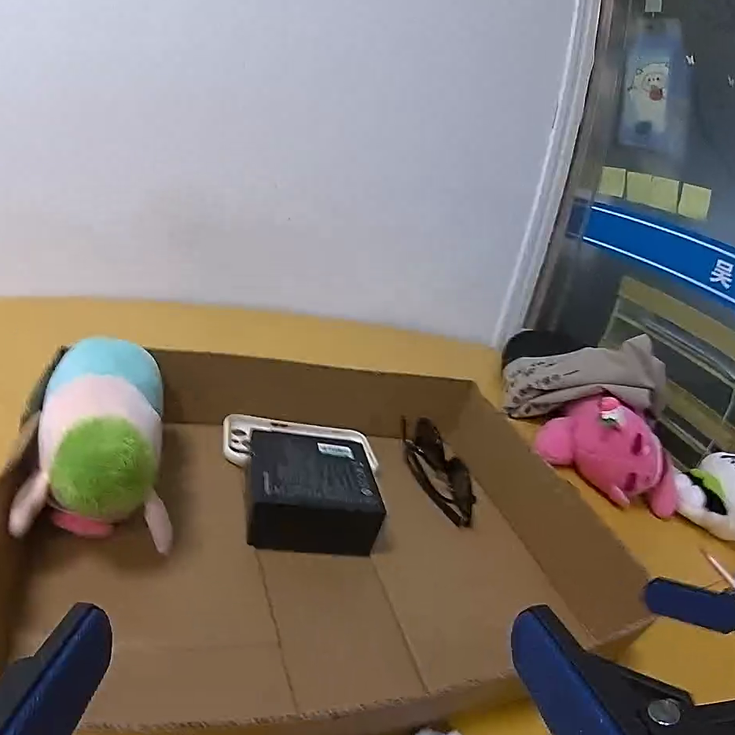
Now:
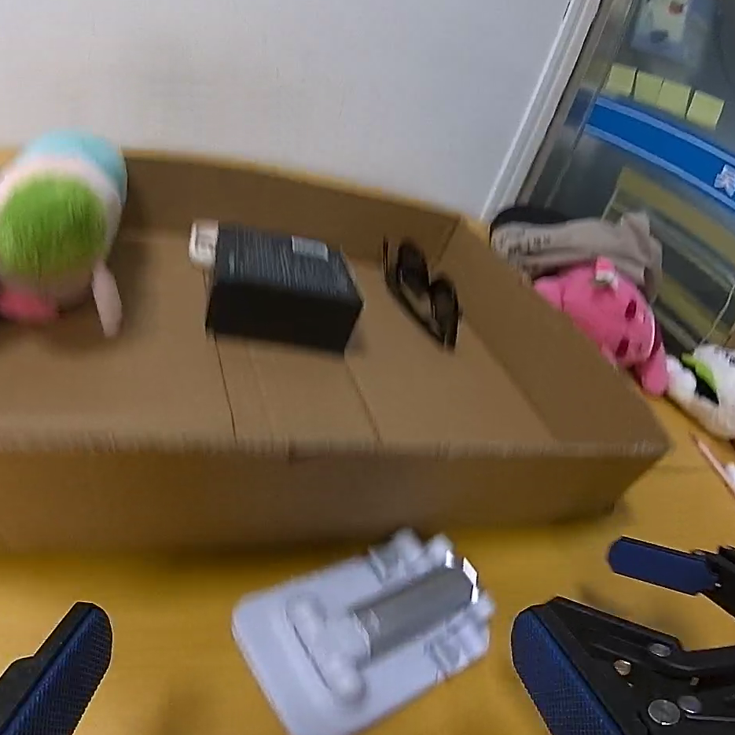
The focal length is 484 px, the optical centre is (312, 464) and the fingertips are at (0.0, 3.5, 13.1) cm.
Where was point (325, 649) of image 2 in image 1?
out of view
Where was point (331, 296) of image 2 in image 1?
[357, 507]
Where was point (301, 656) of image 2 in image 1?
out of view
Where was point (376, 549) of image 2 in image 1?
out of view
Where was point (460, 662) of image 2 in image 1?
out of view
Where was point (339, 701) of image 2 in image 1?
out of view
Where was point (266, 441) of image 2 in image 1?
[319, 712]
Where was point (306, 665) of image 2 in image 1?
out of view
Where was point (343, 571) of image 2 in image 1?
out of view
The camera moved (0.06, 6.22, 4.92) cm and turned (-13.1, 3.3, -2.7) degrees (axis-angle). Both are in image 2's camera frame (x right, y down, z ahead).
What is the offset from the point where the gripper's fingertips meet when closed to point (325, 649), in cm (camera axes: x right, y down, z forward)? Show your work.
Same point in image 1: out of view, so can't triangulate
Depth by eye ~ 16.2 cm
Right of the camera ~ 0.5 cm
Down from the camera ~ 6.5 cm
Offset = (right, down, depth) - fingertips = (0.5, 6.5, 16.2) - (0.0, 3.5, 13.1) = (0.5, 3.0, 3.1) cm
Between the fingers? no
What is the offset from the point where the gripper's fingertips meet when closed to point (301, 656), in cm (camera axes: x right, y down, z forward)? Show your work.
Same point in image 1: out of view, so can't triangulate
Depth by eye ~ 16.2 cm
Right of the camera ~ -0.4 cm
Down from the camera ~ 6.8 cm
Offset = (right, down, depth) - fingertips = (-0.4, 6.8, 16.2) - (0.0, 3.5, 13.1) = (-0.4, 3.3, 3.1) cm
Between the fingers? no
